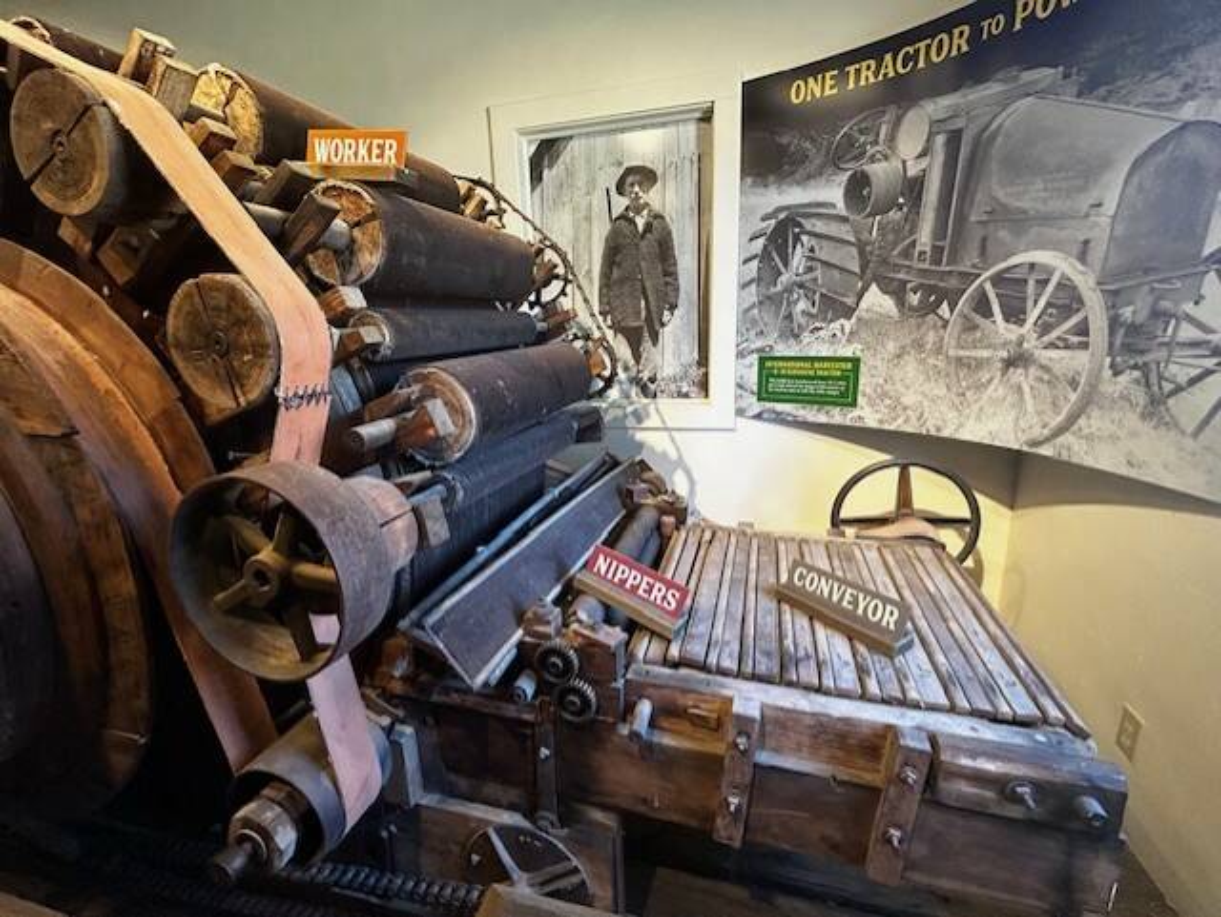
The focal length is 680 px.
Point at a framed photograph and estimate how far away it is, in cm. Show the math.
Position in the image: (640, 229)
Edge pixels: (598, 92), (701, 424)
Size in the image = √((701 − 598)² + (424 − 92)²) = 348 px
True size ≈ 106.1 cm
Depth = focal length × true size / size in the image = 680 × 106.1 / 348 = 207.3 cm
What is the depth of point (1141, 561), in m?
1.513
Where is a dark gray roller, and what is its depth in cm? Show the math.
Position in the image: (422, 250)
Edge pixels: (317, 191), (533, 277)
Size in the image = √((533 − 317)² + (277 − 191)²) = 232 px
True size ≈ 40.2 cm
Depth = focal length × true size / size in the image = 680 × 40.2 / 232 = 117.8 cm
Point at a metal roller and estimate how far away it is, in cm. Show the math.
Position in the image: (289, 563)
Edge pixels: (178, 588), (416, 534)
Size in the image = √((416 − 178)² + (588 − 534)²) = 244 px
True size ≈ 30.8 cm
Depth = focal length × true size / size in the image = 680 × 30.8 / 244 = 85.8 cm
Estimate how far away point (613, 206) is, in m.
2.075
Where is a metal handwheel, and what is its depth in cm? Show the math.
Position in the image: (907, 508)
Edge pixels: (836, 496), (981, 519)
Size in the image = √((981 − 836)² + (519 − 496)²) = 147 px
True size ≈ 38.7 cm
Depth = focal length × true size / size in the image = 680 × 38.7 / 147 = 179.0 cm
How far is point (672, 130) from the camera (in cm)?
198.7
